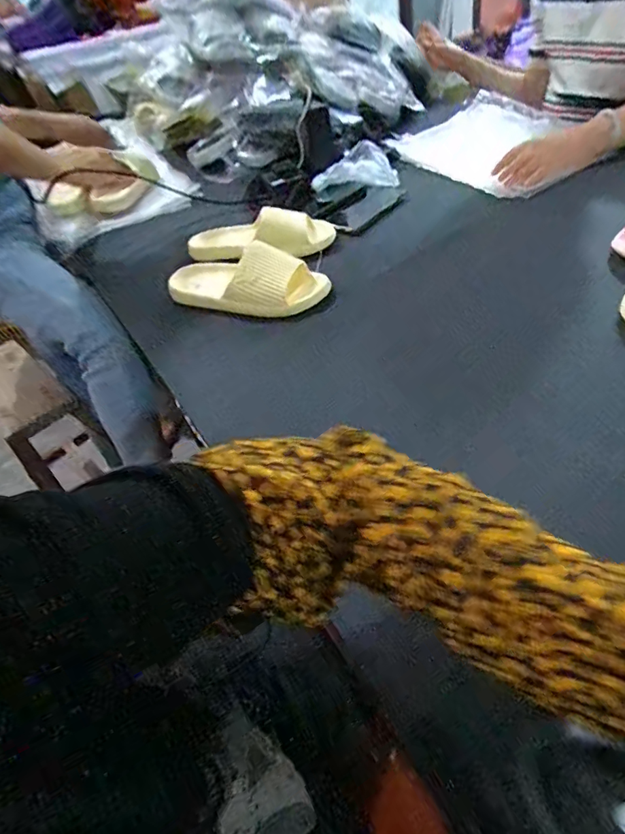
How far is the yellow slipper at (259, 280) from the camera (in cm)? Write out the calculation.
Edges: (178, 268), (328, 295)
Real size across the line of sight ≈ 21.5 cm
Size in pixels = √((328 − 178)² + (295 − 268)²) = 152 px
Focal length ≈ 460 px
Depth = focal length × real size / size in pixels = 460 × 21.5 / 152 = 65.1 cm
